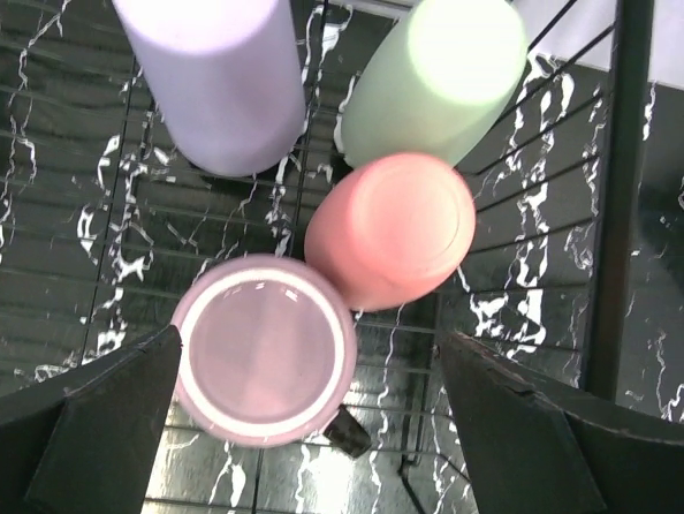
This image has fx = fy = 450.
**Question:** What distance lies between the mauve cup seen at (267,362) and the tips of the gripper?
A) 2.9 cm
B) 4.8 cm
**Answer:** B

